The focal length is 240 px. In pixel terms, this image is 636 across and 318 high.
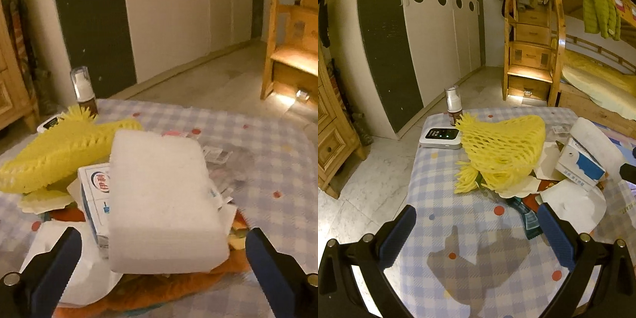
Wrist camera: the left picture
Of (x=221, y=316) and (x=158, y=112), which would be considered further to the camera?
(x=158, y=112)

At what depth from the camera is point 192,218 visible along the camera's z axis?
0.137 meters

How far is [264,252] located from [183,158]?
0.321ft

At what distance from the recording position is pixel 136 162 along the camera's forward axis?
0.160 metres

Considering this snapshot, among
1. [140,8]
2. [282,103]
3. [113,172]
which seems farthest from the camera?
[282,103]

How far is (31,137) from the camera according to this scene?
1170 mm

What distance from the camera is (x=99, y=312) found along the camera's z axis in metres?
0.154

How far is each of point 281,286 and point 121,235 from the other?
0.091 m

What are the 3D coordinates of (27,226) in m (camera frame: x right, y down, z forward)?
(-0.162, 0.081, 0.247)

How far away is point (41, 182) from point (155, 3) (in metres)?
1.316

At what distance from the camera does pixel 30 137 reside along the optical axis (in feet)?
3.843

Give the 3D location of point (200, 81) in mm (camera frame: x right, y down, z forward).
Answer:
(267, -508, 1468)

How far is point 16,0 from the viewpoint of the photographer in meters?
0.959

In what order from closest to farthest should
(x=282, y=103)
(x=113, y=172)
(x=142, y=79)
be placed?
(x=113, y=172), (x=282, y=103), (x=142, y=79)

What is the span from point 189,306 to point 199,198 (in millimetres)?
104

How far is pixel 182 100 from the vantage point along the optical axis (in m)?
1.291

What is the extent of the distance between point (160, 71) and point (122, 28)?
1.361 feet

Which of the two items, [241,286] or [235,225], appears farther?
[235,225]

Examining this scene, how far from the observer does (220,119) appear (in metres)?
0.376

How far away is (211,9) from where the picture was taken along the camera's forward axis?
148.6 cm

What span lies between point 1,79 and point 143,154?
1.124 metres

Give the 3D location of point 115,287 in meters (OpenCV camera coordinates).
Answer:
(-0.035, 0.103, 0.167)
